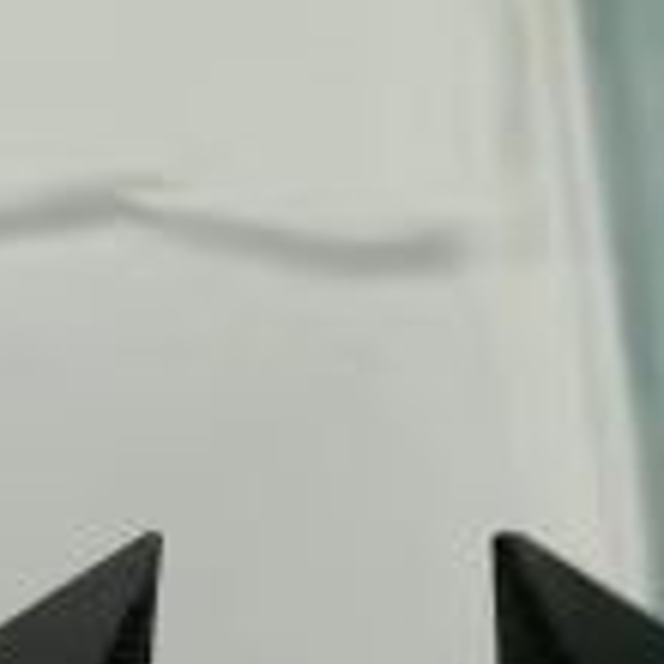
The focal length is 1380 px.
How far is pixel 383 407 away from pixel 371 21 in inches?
3.66

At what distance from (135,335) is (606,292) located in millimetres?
126

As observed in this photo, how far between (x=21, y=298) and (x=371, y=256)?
0.105 m

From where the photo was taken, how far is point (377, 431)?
1.122 ft

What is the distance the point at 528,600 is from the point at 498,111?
0.524 ft

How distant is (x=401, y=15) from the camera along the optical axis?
1.034 feet

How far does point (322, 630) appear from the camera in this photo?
0.360 meters

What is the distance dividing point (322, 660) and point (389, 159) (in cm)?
13.3

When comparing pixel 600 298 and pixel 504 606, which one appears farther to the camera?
pixel 600 298

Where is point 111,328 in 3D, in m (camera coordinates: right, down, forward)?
(-0.059, -0.001, 0.368)

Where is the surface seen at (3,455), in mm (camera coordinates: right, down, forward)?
(-93, 35, 389)

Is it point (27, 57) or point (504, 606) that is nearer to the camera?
point (504, 606)

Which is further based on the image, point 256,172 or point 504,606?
point 256,172

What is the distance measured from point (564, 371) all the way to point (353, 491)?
0.064 meters

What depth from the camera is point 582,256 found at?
31.1 cm

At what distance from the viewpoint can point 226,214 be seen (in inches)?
13.59

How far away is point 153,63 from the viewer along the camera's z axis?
345mm

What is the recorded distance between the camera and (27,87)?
1.188 ft

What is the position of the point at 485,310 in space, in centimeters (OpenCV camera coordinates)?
(3.6, -0.5, 32.4)

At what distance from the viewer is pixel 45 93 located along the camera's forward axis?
14.18 inches

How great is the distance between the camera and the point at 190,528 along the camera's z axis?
1.213ft
